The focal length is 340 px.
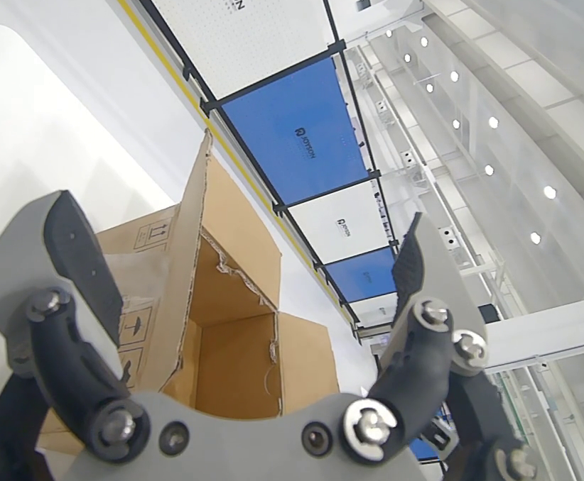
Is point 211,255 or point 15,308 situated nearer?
point 15,308

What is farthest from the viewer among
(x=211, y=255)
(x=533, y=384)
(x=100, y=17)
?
(x=533, y=384)

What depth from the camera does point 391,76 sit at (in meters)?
7.44

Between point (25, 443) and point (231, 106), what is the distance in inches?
112.79

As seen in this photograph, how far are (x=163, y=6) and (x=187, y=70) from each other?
466mm

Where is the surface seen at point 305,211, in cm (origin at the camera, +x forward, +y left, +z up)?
(385.6, -14.8, 33.4)

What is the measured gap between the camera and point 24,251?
0.08 meters

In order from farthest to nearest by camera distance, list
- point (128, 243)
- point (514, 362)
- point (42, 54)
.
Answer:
point (514, 362) → point (42, 54) → point (128, 243)

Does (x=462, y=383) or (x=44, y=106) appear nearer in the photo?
(x=462, y=383)

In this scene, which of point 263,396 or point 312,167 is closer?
point 263,396

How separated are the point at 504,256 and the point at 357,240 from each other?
3.97 m

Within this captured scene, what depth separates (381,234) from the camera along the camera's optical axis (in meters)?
4.30

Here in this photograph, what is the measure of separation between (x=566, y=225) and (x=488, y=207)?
1.50 meters

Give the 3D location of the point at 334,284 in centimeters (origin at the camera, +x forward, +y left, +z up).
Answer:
(507.4, -59.4, -61.3)

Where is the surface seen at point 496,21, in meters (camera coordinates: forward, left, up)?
(5.728, -3.536, 3.756)

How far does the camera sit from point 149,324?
29.6cm

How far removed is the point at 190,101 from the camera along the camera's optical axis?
95.52 inches

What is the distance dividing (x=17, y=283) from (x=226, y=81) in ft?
9.01

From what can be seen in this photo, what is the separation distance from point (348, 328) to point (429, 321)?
5606 mm

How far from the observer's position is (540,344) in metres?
5.23

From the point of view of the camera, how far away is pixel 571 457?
20.672 ft

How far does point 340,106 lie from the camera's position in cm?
279.4

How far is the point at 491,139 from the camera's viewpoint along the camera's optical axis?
6.50 meters
